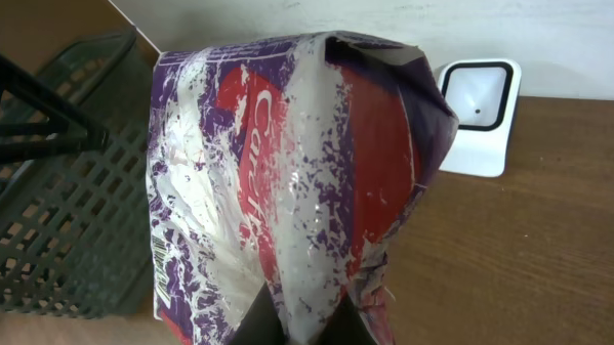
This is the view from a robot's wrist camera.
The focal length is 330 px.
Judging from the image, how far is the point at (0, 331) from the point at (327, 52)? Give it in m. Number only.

0.93

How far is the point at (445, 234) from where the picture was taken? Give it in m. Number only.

0.40

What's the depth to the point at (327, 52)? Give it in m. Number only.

0.07

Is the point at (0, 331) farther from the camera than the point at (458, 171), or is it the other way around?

point at (0, 331)

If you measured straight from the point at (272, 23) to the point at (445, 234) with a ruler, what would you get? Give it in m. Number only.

0.44

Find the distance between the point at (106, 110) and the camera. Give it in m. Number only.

0.42

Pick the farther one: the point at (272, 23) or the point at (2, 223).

point at (272, 23)

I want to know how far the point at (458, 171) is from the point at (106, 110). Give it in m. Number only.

0.46

